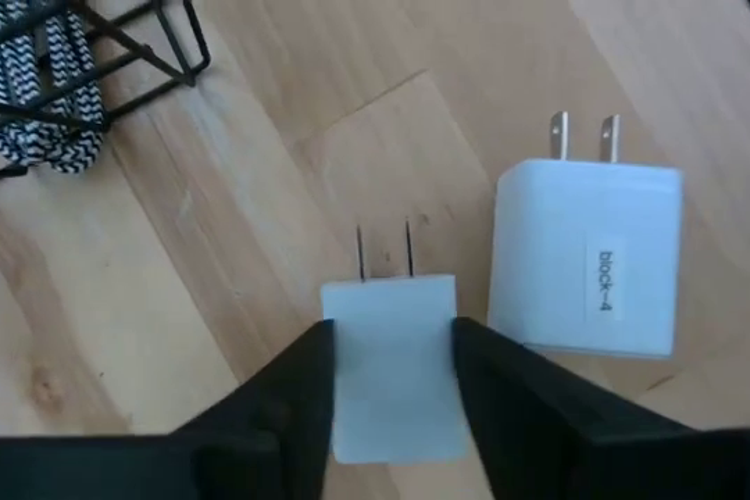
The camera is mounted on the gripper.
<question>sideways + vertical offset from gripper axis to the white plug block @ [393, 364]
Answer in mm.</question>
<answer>right: 0 millimeters, down: 4 millimeters</answer>
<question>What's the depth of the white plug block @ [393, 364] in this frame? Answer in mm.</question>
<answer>104 millimeters</answer>
